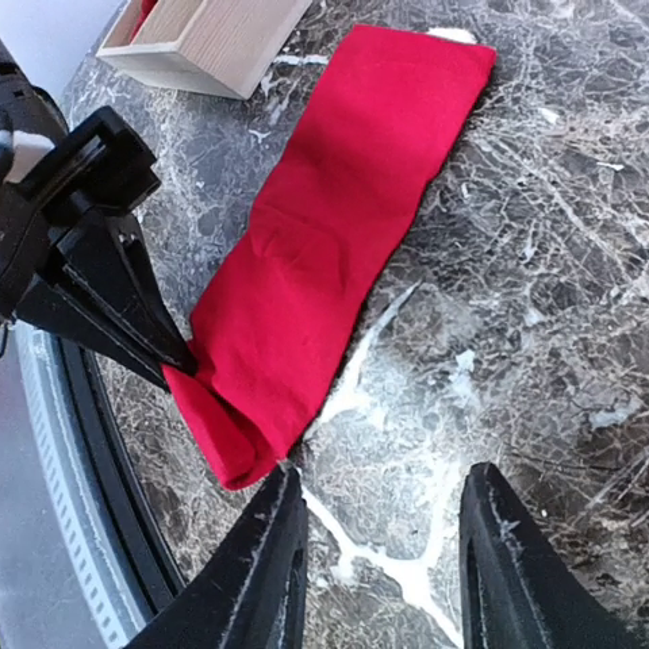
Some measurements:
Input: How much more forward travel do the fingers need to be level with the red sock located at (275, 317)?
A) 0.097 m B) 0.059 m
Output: A) 0.097 m
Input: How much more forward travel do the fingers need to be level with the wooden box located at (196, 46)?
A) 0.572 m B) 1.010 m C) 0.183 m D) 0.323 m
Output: C) 0.183 m
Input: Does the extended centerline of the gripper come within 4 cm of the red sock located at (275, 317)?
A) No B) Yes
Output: A) No
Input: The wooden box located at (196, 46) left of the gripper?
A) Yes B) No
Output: A) Yes
